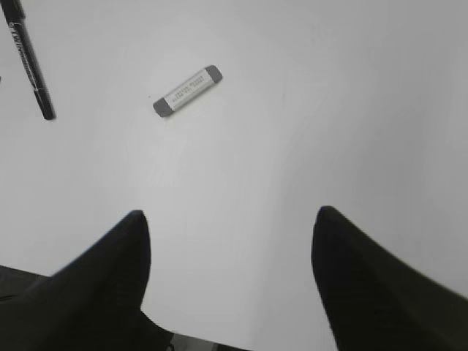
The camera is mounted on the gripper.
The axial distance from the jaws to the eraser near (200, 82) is 21.1 centimeters.
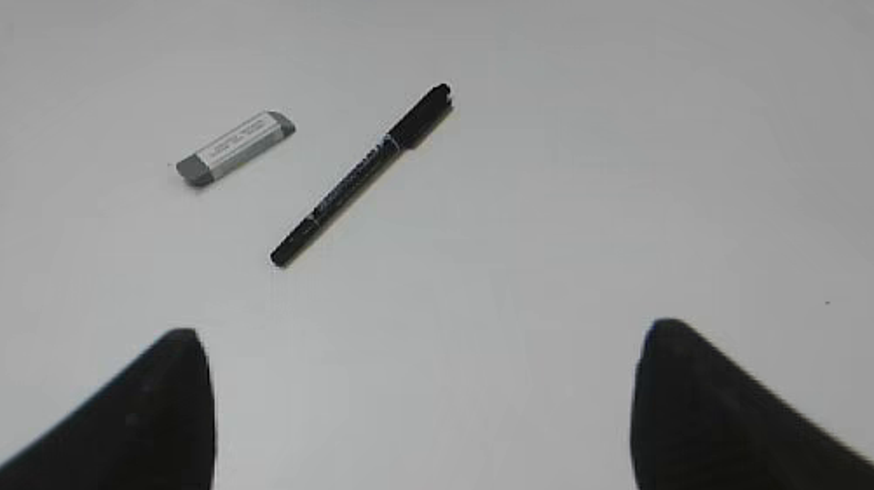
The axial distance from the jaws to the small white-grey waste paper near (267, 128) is 33.0 centimeters.
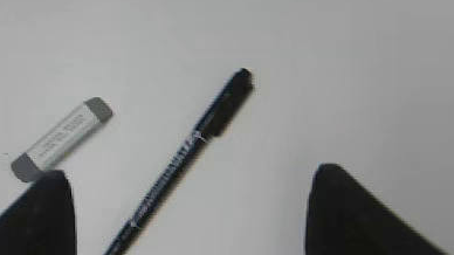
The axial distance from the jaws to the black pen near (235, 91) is 20.5 centimeters.
